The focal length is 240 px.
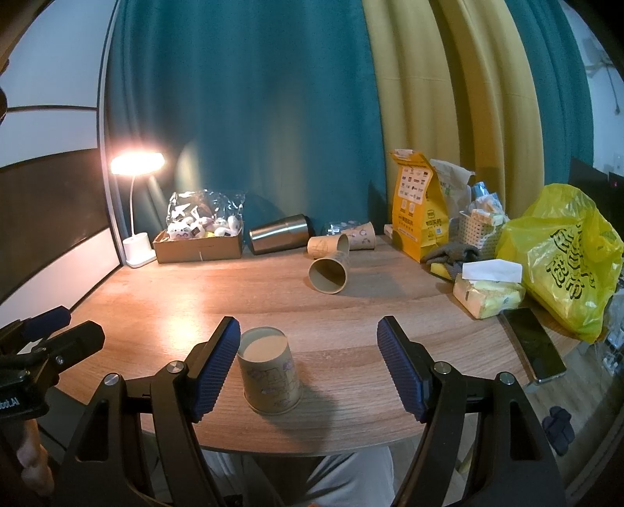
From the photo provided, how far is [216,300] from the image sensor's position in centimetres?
43.8

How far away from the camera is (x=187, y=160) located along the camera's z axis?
59.0cm

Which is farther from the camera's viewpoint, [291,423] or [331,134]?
[331,134]

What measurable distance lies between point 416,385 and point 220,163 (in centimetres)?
69.1

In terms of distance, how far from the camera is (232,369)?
0.931 ft

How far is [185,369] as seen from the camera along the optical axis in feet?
0.24

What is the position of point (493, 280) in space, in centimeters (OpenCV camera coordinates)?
(31.6, 4.4, 31.9)

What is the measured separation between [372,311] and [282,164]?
47.0 centimetres

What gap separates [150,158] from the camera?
0.51m

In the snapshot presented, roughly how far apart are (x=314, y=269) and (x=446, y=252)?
0.917ft

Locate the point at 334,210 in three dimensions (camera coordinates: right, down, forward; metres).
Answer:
(0.075, -0.133, 0.701)

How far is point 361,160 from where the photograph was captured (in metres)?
0.65

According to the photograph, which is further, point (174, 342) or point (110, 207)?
point (110, 207)

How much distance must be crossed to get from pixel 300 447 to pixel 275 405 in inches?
2.15

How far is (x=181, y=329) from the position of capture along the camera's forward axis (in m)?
0.35

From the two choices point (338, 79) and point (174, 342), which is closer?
point (174, 342)

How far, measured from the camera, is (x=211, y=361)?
81 millimetres

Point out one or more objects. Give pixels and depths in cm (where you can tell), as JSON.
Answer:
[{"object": "cardboard box", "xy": [199, 244], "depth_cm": 58.6}, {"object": "yellow plastic bag", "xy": [566, 257]}, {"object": "lamp", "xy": [137, 247], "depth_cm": 58.8}, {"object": "phone", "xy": [532, 343]}, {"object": "wooden table", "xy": [390, 308], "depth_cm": 39.0}, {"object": "steel tumbler", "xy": [279, 234], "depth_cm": 62.3}]
